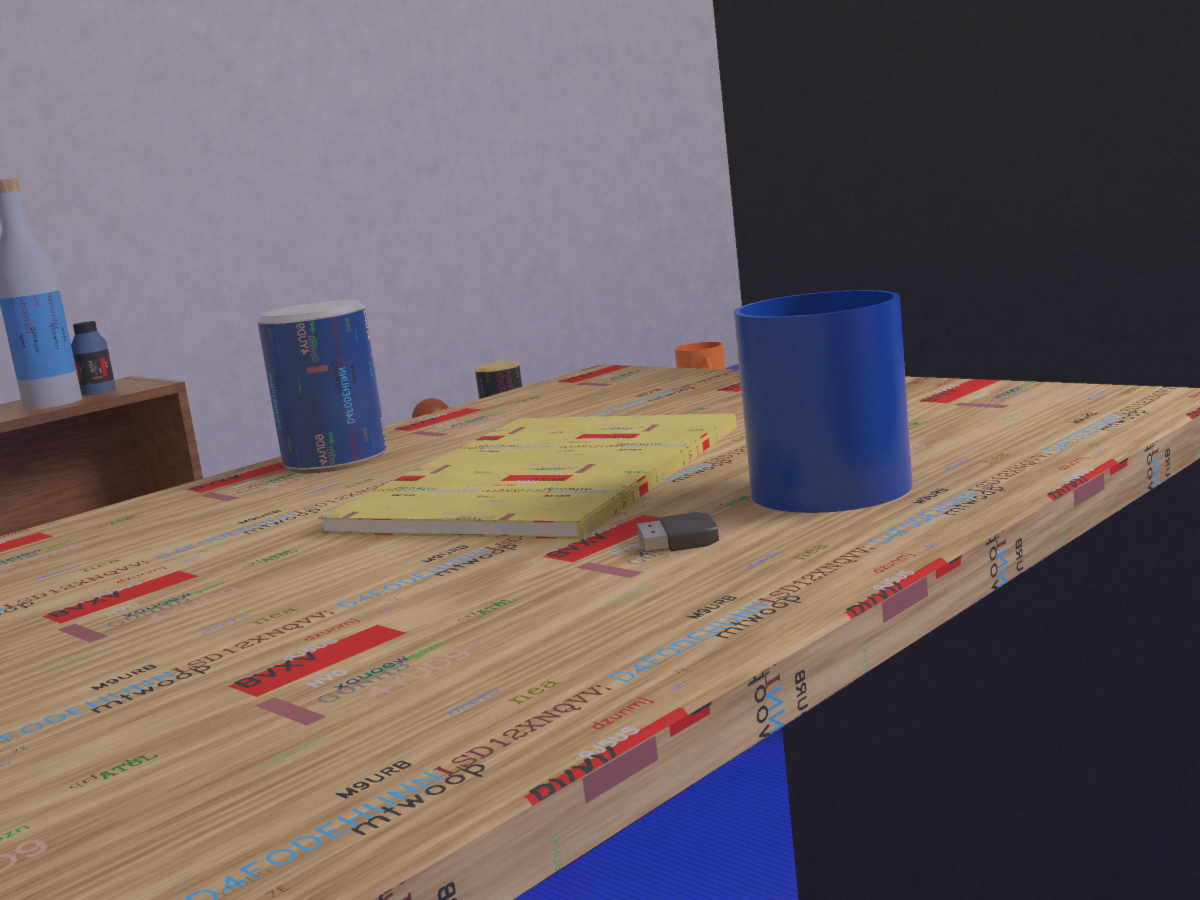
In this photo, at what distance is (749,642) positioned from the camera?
52.6 centimetres

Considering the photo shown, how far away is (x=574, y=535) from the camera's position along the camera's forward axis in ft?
2.276

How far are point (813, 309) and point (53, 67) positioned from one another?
337.0cm

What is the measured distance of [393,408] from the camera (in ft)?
14.448

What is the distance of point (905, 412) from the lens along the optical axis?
2.289 feet

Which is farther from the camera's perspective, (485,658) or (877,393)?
(877,393)

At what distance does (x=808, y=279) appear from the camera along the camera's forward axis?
1321 millimetres

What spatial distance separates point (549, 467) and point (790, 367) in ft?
0.640

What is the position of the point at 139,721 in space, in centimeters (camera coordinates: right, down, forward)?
(-17.9, 10.6, 52.1)

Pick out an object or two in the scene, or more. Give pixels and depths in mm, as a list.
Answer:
- mug (824, 400): 671 mm
- book (534, 478): 789 mm

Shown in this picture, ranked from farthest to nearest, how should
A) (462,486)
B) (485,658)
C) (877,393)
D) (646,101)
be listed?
(646,101)
(462,486)
(877,393)
(485,658)

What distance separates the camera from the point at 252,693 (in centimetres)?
53.6

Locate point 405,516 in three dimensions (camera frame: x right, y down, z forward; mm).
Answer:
(-107, 37, 739)

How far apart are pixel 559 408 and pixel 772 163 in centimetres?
42.2

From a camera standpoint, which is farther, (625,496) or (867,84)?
(867,84)

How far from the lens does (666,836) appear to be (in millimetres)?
1890

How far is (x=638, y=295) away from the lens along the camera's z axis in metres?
5.131

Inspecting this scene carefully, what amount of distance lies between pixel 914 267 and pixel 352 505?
0.662 meters
